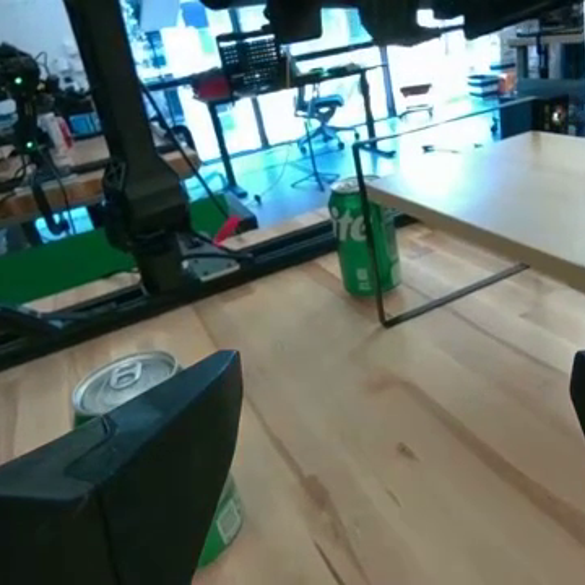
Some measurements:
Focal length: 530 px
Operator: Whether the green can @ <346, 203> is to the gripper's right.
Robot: No
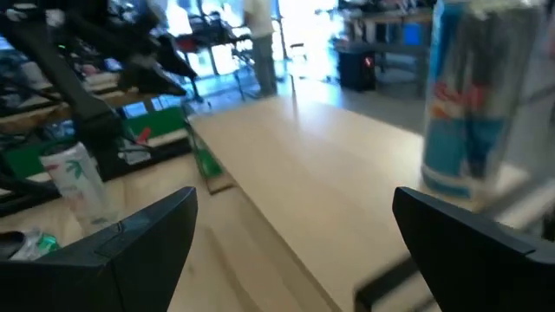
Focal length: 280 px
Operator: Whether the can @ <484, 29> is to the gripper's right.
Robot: Yes
